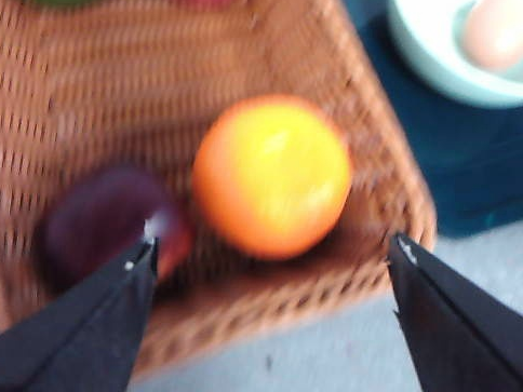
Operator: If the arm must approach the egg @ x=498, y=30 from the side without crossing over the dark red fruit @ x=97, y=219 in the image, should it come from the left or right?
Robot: right
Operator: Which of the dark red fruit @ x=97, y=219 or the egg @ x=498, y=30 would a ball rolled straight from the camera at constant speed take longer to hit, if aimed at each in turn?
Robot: the egg
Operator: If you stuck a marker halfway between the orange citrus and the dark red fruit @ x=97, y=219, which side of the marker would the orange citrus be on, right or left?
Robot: right
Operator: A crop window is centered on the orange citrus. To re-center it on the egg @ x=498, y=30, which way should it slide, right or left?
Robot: right
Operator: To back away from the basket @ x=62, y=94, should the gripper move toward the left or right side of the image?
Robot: right
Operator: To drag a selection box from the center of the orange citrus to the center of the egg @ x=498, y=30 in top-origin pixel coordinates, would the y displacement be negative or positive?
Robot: negative
